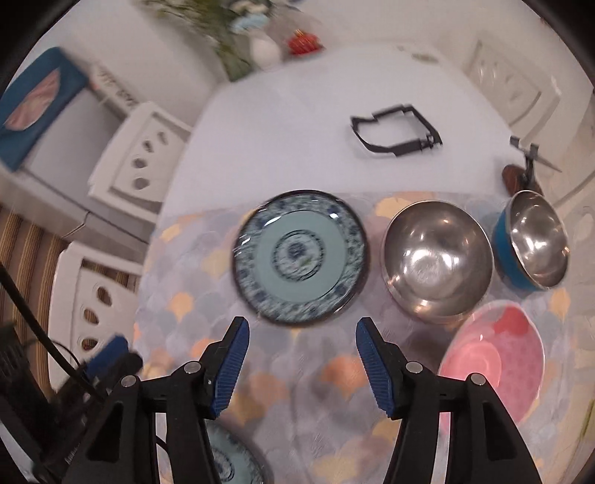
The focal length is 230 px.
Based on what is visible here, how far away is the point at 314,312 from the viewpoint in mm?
252

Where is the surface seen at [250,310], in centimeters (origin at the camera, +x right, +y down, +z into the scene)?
(-6.1, 6.0, 28.4)

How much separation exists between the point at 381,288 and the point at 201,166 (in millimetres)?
428

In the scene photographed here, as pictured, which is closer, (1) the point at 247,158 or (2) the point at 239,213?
(2) the point at 239,213

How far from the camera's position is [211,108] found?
1.756 feet

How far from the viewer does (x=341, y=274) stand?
0.849 ft

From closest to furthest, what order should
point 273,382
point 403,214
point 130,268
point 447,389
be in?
point 447,389 → point 403,214 → point 273,382 → point 130,268

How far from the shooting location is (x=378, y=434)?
193 millimetres

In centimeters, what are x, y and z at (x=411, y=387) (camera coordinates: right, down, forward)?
(3.9, 4.4, 6.5)

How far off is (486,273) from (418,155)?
0.220 m

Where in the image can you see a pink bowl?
(491, 361)

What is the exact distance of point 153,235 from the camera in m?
0.392

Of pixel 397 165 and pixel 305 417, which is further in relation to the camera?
pixel 397 165

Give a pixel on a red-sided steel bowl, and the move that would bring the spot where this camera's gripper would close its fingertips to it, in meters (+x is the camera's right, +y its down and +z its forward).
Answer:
[437,261], offset (0.147, -0.039, 0.083)

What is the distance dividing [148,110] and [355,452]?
2.905 feet

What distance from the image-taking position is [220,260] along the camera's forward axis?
1.053ft

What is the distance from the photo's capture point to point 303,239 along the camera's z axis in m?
0.288

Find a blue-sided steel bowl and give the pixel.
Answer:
(536, 242)

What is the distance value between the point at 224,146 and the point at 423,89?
464 millimetres

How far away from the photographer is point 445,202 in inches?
7.46
